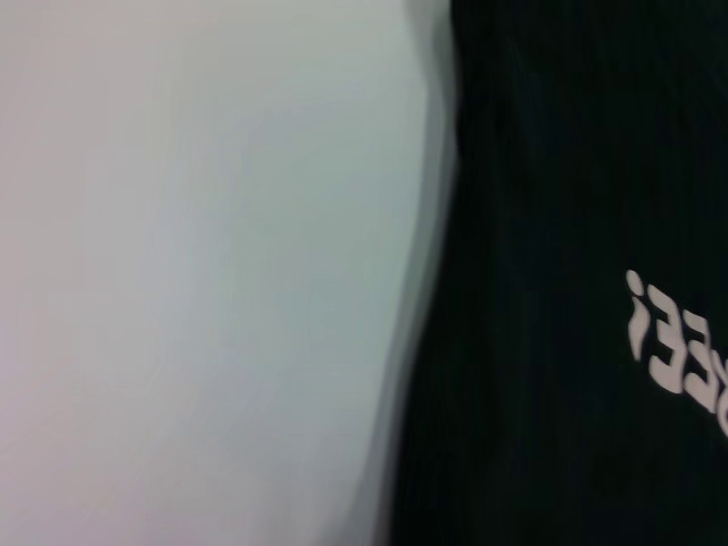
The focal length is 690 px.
Prompt: How far off is the point at (462, 501) from whoever took this picture? In inches, please.
Response: Approx. 8.6 in.

Prompt: Which has the lower depth value, the point at (147, 491) or the shirt located at (569, 228)?
Response: The point at (147, 491).

Prompt: Compare the depth of the point at (149, 435) and the point at (295, 214). Which is farther?
Response: The point at (295, 214).

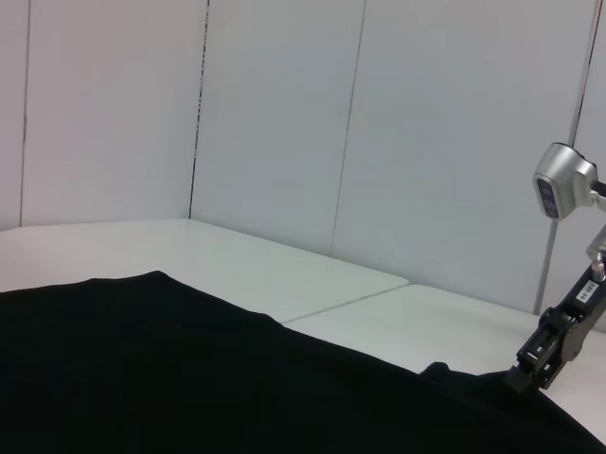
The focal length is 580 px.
Prompt: How far off is the shirt located at (188, 369) from whoever took this picture? In inches, please.
Response: Approx. 20.7 in.

Prompt: Which has the lower depth value, the point at (525, 278) or the point at (368, 247)?
Response: The point at (525, 278).

Prompt: Compare the depth of the point at (154, 167) and the point at (424, 253). Which is farther?
Response: The point at (154, 167).

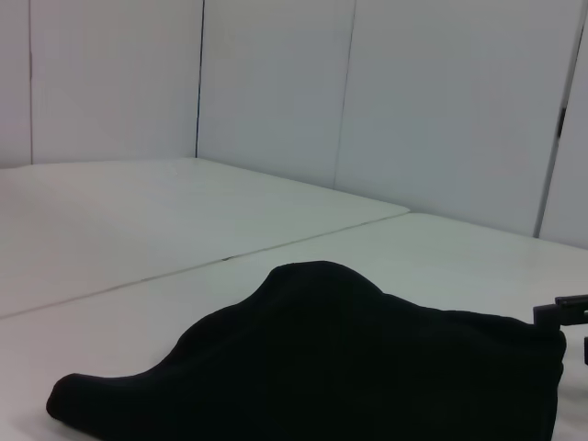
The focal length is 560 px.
Prompt: How far off is the point at (290, 141) from whoever took this picture? In inches, please.
Response: Approx. 45.1 in.

Prompt: Which has the lower depth value, the point at (73, 239) or the point at (488, 152)?
Response: The point at (73, 239).

Prompt: Compare the depth of the point at (271, 122) and the point at (86, 235). Which is farther?
Response: The point at (271, 122).

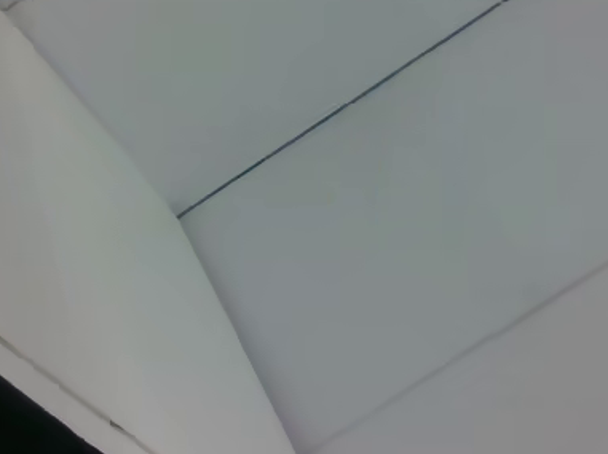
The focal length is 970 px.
Prompt: How far off is the point at (324, 260) from whoever took this picture? In inches, please.
Response: Approx. 45.1 in.

Prompt: Which has the lower depth value, the point at (99, 305) or the point at (398, 32)?
Response: The point at (99, 305).

